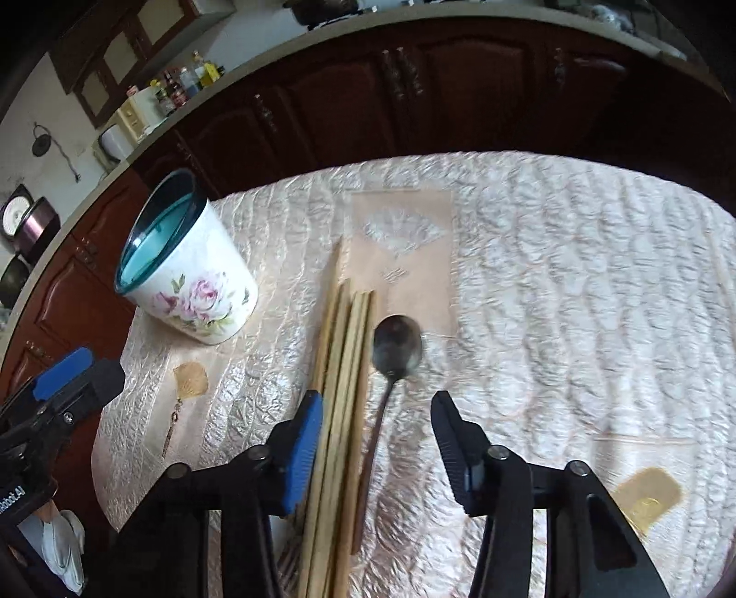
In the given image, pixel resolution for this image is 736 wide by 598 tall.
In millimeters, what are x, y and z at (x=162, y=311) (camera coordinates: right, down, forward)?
(-175, -14, 192)

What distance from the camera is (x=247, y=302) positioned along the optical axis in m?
0.257

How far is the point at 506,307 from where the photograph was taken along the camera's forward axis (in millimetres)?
184

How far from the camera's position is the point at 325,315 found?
0.221 metres

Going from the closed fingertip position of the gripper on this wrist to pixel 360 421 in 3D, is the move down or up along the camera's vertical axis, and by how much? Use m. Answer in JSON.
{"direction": "down", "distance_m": 0.023}

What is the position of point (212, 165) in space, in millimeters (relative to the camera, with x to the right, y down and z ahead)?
(-590, -605, 815)

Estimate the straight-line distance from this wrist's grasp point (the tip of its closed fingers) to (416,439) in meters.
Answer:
0.049

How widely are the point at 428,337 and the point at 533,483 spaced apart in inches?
5.29

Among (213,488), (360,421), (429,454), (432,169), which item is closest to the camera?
(213,488)

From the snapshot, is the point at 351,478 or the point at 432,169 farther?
the point at 432,169

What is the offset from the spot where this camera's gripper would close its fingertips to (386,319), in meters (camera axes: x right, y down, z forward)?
(0.010, -0.042, 0.067)

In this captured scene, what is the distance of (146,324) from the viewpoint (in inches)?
12.32

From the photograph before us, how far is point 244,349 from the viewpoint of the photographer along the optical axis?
9.37 inches

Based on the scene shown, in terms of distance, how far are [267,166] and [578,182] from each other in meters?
0.940

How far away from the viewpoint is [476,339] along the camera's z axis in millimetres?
180

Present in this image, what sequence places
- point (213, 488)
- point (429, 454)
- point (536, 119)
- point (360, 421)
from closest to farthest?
point (213, 488) < point (429, 454) < point (360, 421) < point (536, 119)

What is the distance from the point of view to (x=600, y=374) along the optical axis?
0.453 ft

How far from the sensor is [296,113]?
0.641 meters

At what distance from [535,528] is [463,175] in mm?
263

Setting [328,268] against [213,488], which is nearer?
[213,488]

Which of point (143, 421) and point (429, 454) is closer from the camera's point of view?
point (429, 454)

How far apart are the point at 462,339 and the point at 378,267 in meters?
0.096

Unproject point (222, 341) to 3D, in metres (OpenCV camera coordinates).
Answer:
(-0.147, 0.013, 0.255)

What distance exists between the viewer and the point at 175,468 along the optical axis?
63 millimetres

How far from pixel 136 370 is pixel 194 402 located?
156 mm

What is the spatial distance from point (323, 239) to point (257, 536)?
25.6 centimetres

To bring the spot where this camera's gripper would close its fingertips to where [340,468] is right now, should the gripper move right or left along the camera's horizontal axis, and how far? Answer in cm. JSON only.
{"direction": "left", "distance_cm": 2.0}
